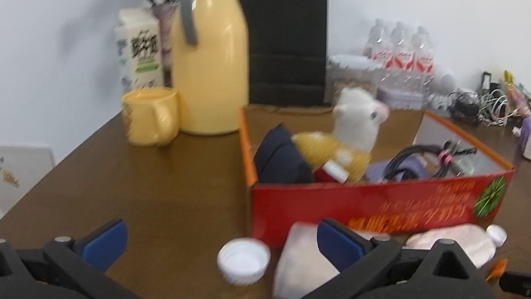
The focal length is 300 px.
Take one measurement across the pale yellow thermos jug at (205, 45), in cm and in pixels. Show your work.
Actual size ≈ 13.2 cm
Edges: (172, 45), (248, 45)
Apparent size = 248 − 172 = 76 px
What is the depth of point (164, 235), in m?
0.283
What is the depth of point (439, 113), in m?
0.641
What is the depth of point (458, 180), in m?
0.224
